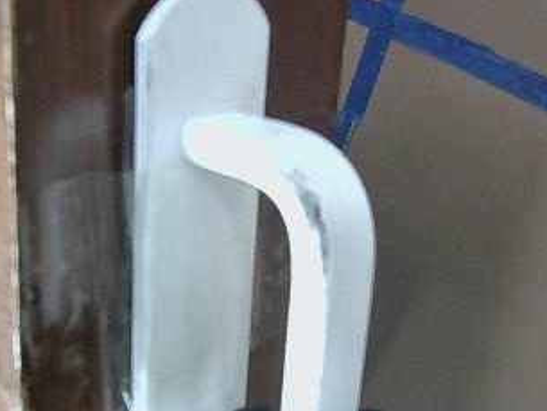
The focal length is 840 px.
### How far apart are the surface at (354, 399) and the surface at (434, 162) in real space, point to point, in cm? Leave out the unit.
17.4

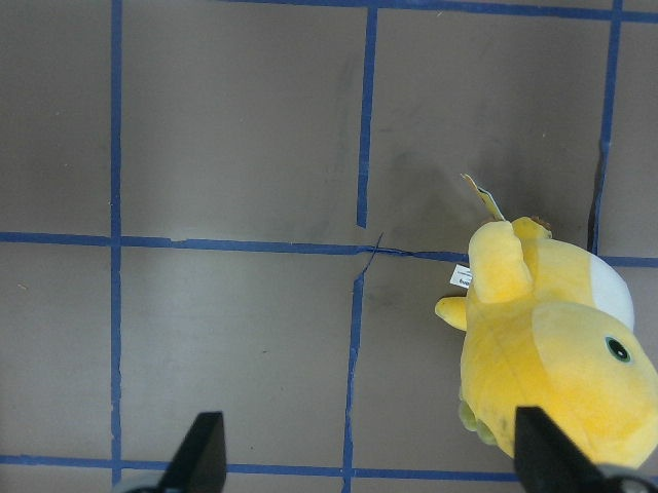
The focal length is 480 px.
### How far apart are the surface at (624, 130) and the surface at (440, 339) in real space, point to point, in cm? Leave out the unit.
27.2

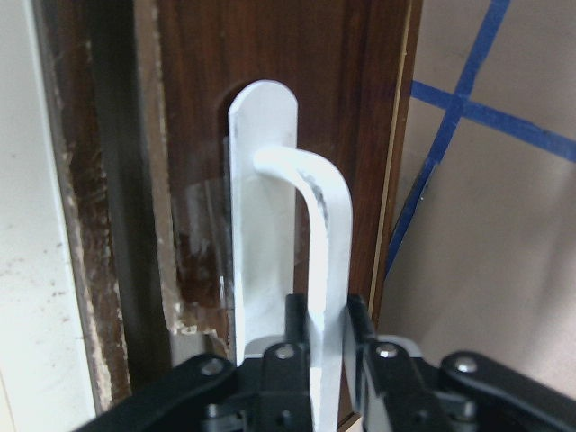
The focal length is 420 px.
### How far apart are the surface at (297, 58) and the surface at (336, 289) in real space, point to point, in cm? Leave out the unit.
8.8

